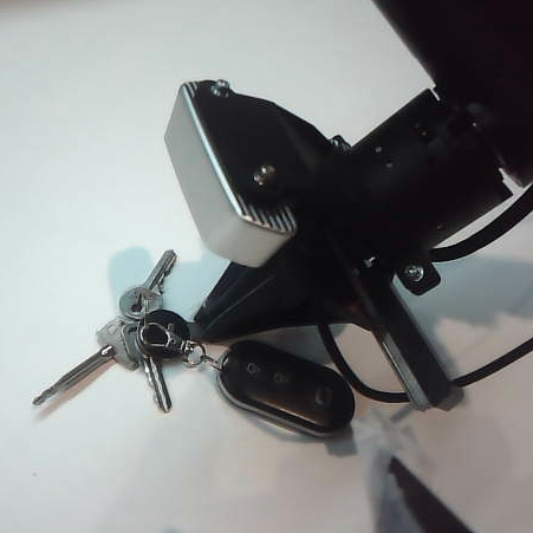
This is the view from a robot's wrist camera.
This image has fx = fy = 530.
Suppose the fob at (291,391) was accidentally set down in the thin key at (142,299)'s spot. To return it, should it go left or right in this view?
right
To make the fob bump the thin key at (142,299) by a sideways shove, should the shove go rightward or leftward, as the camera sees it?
leftward
